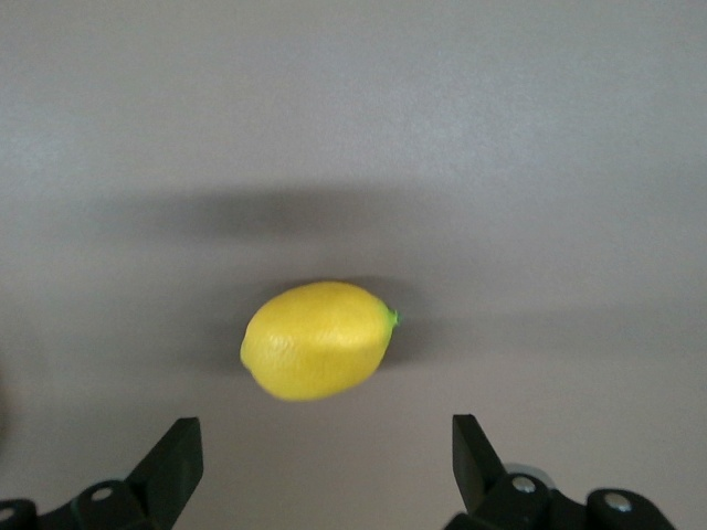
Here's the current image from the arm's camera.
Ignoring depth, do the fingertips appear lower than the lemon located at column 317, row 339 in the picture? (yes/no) Yes
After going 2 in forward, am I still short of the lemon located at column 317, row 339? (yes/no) Yes
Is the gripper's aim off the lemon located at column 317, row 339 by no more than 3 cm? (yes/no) Yes
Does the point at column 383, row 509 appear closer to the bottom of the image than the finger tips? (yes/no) Yes
